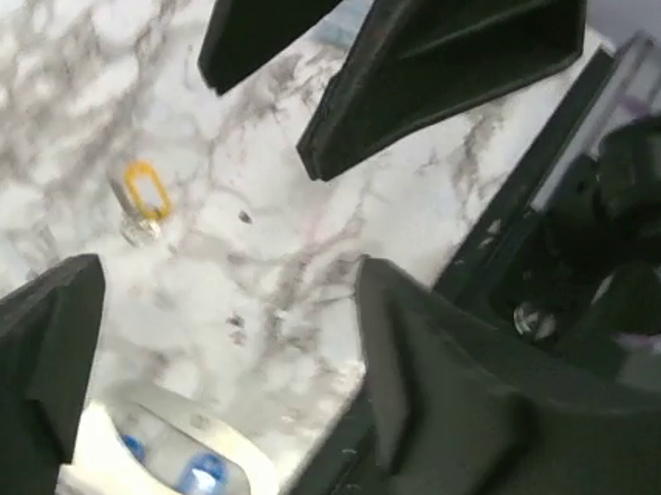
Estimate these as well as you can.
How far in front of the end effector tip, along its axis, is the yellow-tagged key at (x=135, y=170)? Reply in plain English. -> 22 centimeters in the pointing direction.
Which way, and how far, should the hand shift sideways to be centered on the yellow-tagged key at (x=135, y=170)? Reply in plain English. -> Around 8 centimeters to the left.
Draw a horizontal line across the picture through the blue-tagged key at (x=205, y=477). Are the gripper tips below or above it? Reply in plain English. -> The gripper tips appear above the blue-tagged key at (x=205, y=477) in the picture.
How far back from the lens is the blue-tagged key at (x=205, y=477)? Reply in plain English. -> Estimated at 37 centimeters.
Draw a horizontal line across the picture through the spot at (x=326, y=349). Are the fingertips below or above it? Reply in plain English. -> In the picture, the fingertips are above the spot at (x=326, y=349).
